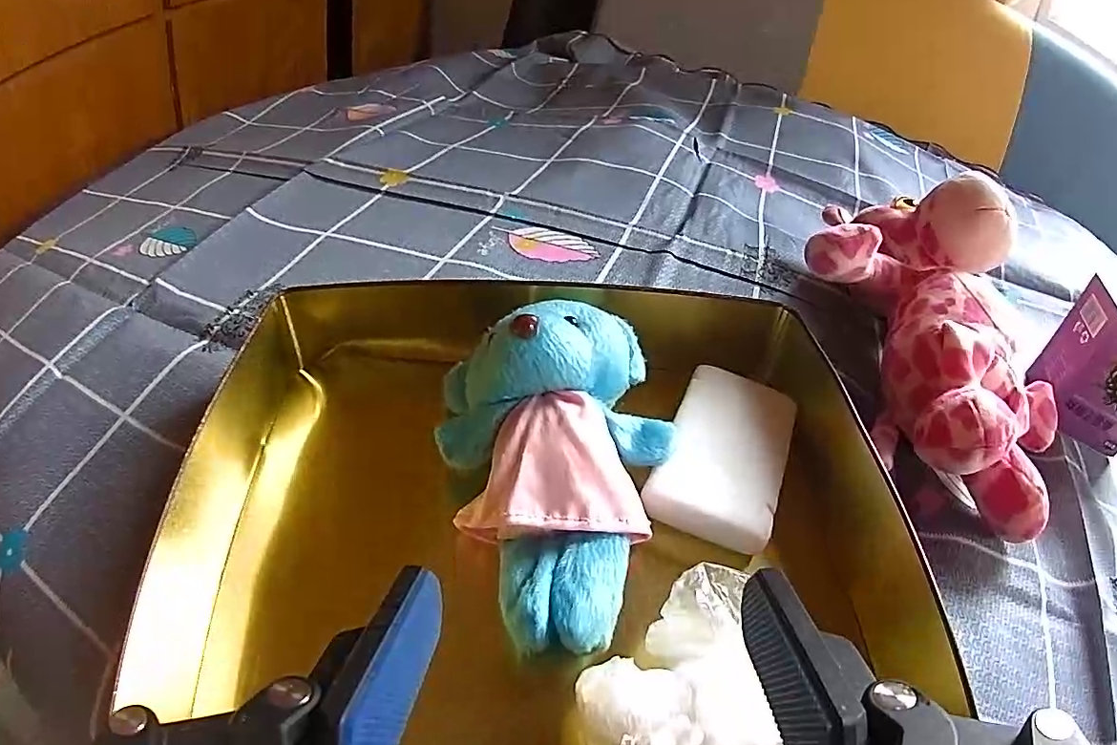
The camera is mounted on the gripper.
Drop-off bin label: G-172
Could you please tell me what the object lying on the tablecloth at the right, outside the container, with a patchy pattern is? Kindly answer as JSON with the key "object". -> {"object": "stuffed toy animal"}
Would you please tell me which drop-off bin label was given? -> The drop-off bin label given is G-172.
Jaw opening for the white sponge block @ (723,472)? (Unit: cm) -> Roughly 5.3 centimetres
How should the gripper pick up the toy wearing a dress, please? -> Gently, around its middle
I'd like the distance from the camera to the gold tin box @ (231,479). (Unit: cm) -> Roughly 22.1 centimetres
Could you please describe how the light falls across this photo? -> Bright light comes from the upper right, leaving strong glare on the shiny container and some of the white items.
